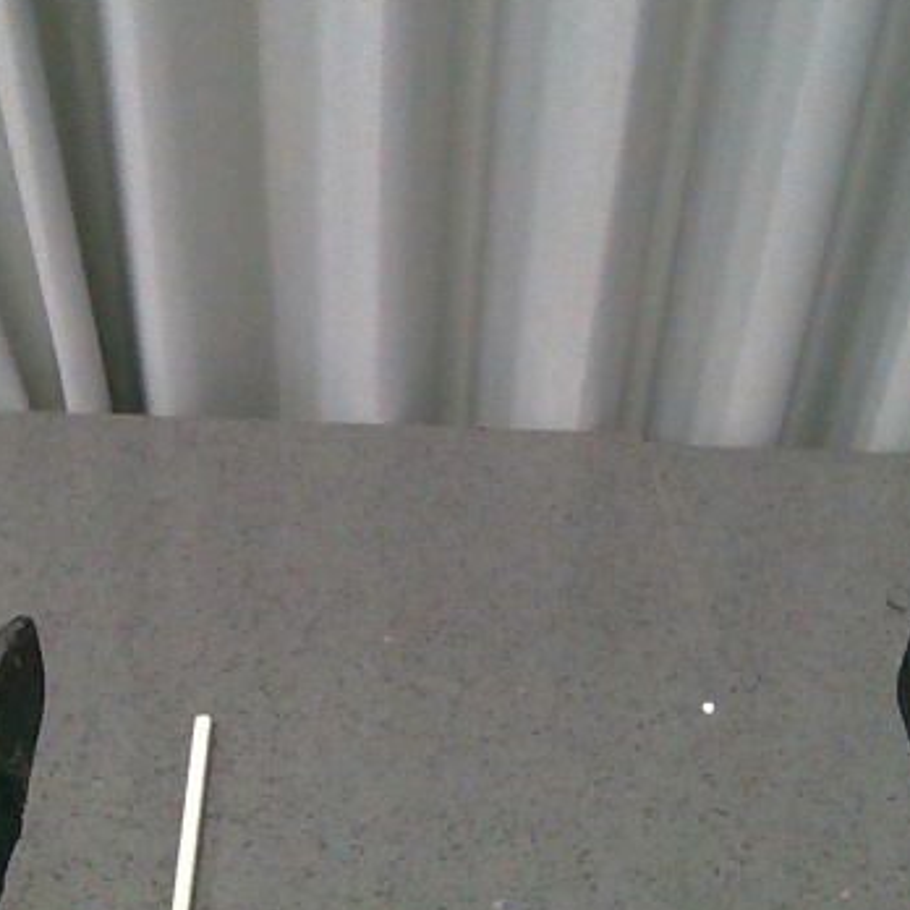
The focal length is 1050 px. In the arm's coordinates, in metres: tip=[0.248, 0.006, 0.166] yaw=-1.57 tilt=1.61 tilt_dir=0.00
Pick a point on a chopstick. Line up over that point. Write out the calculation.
Chopstick: pixel (184, 872)
Going straight down, the gripper lands: below the image
Error right in the image: about -0.081 m
Error up in the image: about 0.190 m
Image right, in the arm's axes = (cos(yaw), sin(yaw)) = (cos(-1.57), sin(-1.57)) = (0.001, -1.000)
Image up, in the arm's axes = (-sin(yaw), cos(yaw)) = (1.000, 0.001)
Move = error right * image right + error up * image up = -0.081 * (0.001, -1.000) + 0.190 * (1.000, 0.001) = (0.190, 0.081) m
New position = tip + move = (0.248, 0.006) + (0.190, 0.081) = (0.438, 0.087) m
Length of the move = sqrt(0.190^2 + 0.081^2) = 0.207 m
Lined up already (within 0.02 m)? 0.207 >= 0.02, so no
